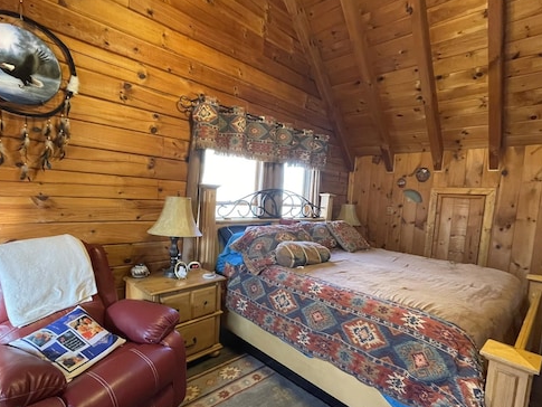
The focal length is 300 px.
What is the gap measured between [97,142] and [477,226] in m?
4.12

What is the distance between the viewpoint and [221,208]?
3081mm

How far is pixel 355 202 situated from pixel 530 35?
256cm

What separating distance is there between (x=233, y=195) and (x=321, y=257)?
121 centimetres

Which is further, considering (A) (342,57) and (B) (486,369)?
(A) (342,57)

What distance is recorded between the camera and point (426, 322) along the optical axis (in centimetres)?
150

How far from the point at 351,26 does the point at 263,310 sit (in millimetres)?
2804

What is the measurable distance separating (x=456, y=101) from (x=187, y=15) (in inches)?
112

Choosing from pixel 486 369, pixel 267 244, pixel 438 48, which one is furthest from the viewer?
pixel 438 48

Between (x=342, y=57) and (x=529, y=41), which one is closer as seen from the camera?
(x=529, y=41)

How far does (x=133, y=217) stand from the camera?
7.55ft

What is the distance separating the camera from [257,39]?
316cm

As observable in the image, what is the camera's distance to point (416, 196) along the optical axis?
13.6ft

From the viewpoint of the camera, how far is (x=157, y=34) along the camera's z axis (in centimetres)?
236

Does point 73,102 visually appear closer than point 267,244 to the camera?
Yes

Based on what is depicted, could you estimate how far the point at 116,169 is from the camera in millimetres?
2177

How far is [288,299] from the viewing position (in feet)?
6.67

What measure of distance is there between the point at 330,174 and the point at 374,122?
2.97 ft

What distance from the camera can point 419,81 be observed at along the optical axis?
3263 millimetres

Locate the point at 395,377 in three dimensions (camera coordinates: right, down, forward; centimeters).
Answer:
(61, 87, 148)

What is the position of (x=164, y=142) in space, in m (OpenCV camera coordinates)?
(-0.90, -0.51, 2.46)

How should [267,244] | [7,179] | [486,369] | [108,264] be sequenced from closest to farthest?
[486,369] → [7,179] → [108,264] → [267,244]

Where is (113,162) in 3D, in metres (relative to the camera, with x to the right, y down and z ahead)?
(-1.19, -0.30, 2.16)
